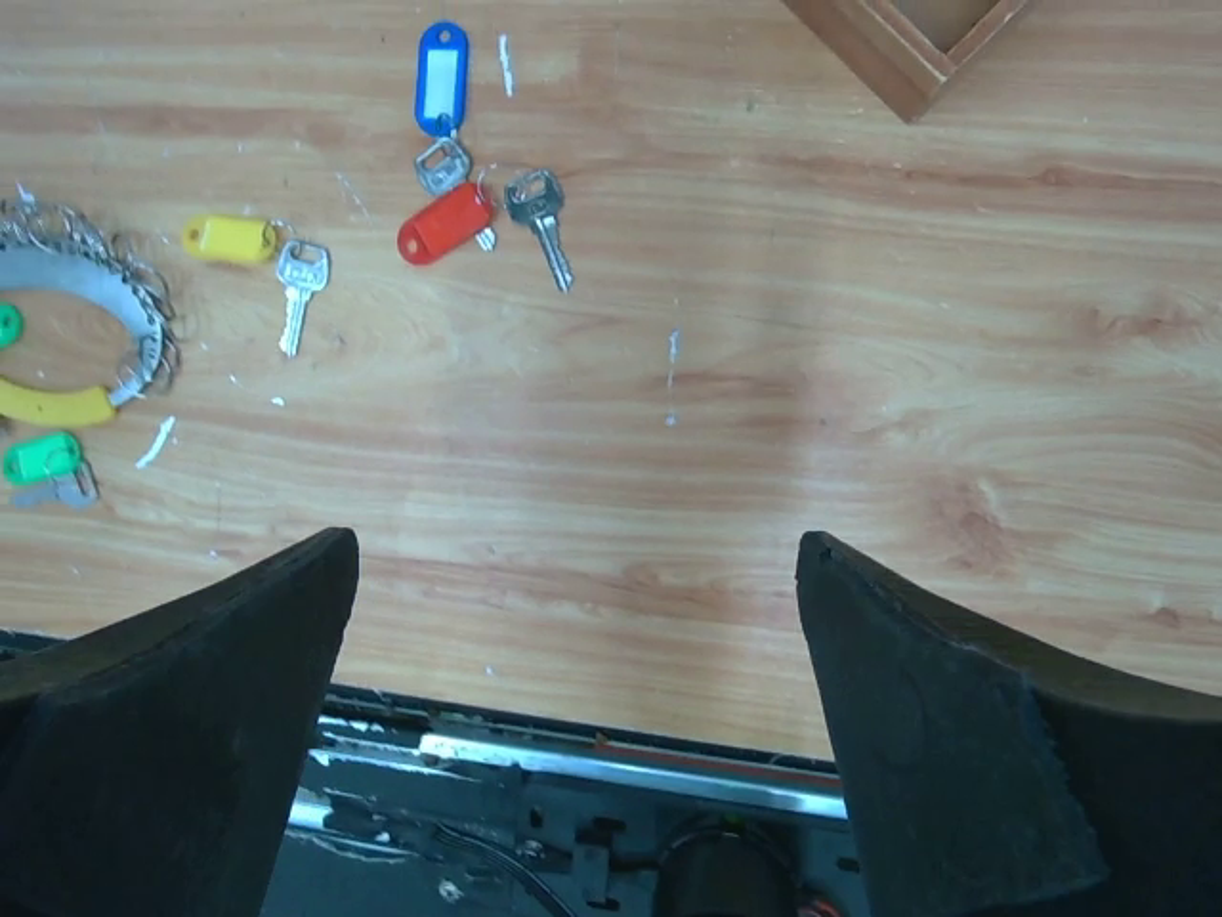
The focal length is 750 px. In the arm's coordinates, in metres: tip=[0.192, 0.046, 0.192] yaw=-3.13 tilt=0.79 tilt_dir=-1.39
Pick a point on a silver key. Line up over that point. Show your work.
Silver key: at (531, 195)
Spot straight below the gripper: (656, 461)
Offset right in the picture ≈ -0.056 m
Offset up in the picture ≈ 0.116 m
Picture right, in the arm's axes = (cos(yaw), sin(yaw)) = (cos(-3.13), sin(-3.13)) = (-1.000, -0.012)
Picture up, in the arm's axes = (-sin(yaw), cos(yaw)) = (0.012, -1.000)
Move = offset right × picture right + offset up × picture up = -0.056 × (-1.000, -0.012) + 0.116 × (0.012, -1.000) = (0.057, -0.115) m
Goal = tip + move = (0.192, 0.046) + (0.057, -0.115) = (0.249, -0.069) m
Distance to move = √(0.057² + (-0.115)²) = 0.128 m
Already lined up (within 0.02 m)? 0.128 ≥ 0.02, so no
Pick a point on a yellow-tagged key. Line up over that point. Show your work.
Yellow-tagged key: at (239, 239)
Spot straight below the gripper: (656, 461)
Offset right in the picture ≈ -0.196 m
Offset up in the picture ≈ 0.100 m
Picture right, in the arm's axes = (cos(yaw), sin(yaw)) = (cos(-3.13), sin(-3.13)) = (-1.000, -0.012)
Picture up, in the arm's axes = (-sin(yaw), cos(yaw)) = (0.012, -1.000)
Move = offset right × picture right + offset up × picture up = -0.196 × (-1.000, -0.012) + 0.100 × (0.012, -1.000) = (0.197, -0.098) m
Goal = tip + move = (0.192, 0.046) + (0.197, -0.098) = (0.389, -0.052) m
Distance to move = √(0.197² + (-0.098)²) = 0.220 m
Already lined up (within 0.02 m)? 0.220 ≥ 0.02, so no
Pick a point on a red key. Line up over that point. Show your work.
Red key: at (461, 214)
Spot straight below the gripper: (656, 461)
Offset right in the picture ≈ -0.087 m
Offset up in the picture ≈ 0.108 m
Picture right, in the arm's axes = (cos(yaw), sin(yaw)) = (cos(-3.13), sin(-3.13)) = (-1.000, -0.012)
Picture up, in the arm's axes = (-sin(yaw), cos(yaw)) = (0.012, -1.000)
Move = offset right × picture right + offset up × picture up = -0.087 × (-1.000, -0.012) + 0.108 × (0.012, -1.000) = (0.088, -0.107) m
Goal = tip + move = (0.192, 0.046) + (0.088, -0.107) = (0.280, -0.061) m
Distance to move = √(0.088² + (-0.107)²) = 0.139 m
Already lined up (within 0.02 m)? 0.139 ≥ 0.02, so no
